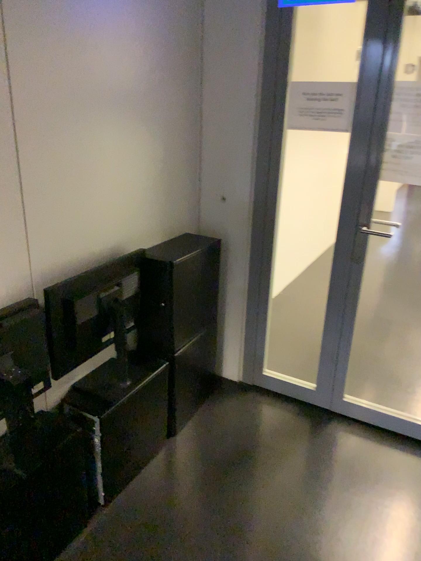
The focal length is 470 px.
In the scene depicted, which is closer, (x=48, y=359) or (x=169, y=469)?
(x=48, y=359)

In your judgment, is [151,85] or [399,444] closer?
[151,85]

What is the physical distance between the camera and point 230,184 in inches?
94.7

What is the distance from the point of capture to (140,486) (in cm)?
201

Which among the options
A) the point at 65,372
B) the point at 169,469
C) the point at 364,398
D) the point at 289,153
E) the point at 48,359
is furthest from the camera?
the point at 289,153

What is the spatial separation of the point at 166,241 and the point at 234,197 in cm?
42

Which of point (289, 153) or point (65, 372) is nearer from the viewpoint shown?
point (65, 372)

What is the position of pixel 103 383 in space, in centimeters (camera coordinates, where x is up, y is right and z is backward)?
(-45, -44, -191)

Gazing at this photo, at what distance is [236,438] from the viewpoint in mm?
2330

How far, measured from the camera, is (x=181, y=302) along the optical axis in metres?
2.28

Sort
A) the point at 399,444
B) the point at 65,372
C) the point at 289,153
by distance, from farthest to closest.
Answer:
the point at 289,153 → the point at 399,444 → the point at 65,372

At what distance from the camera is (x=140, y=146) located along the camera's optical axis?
6.53ft

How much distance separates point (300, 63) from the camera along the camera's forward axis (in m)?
3.75

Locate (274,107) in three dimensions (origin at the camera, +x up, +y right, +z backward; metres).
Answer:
(0.80, 0.31, -2.22)

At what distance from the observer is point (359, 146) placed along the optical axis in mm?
2064

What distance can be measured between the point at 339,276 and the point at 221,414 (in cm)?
96

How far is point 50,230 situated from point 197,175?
1.04 meters

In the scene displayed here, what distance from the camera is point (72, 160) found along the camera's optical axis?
166cm

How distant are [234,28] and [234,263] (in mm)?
1142

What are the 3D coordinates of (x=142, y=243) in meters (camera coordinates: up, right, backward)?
(0.14, -0.31, -2.15)

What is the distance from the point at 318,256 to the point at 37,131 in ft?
12.4

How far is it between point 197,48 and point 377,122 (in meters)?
0.93

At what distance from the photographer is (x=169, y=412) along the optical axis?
86.7 inches
